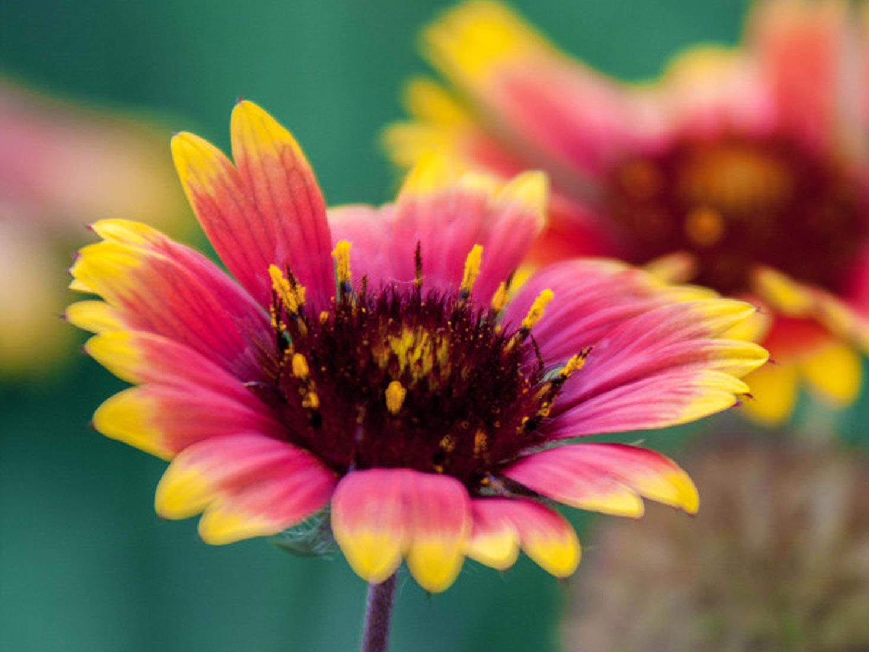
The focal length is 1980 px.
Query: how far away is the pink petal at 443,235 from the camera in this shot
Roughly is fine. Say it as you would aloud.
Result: nineteen centimetres
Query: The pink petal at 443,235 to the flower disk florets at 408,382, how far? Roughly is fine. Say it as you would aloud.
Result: two centimetres
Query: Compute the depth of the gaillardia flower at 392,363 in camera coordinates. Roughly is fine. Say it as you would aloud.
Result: eighteen centimetres
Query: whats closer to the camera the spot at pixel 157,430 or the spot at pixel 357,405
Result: the spot at pixel 157,430
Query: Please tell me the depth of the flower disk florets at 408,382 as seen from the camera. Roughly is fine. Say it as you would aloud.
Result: seventeen centimetres
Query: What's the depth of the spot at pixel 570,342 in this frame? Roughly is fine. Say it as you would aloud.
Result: eighteen centimetres
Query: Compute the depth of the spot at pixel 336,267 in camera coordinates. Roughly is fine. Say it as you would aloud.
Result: eighteen centimetres
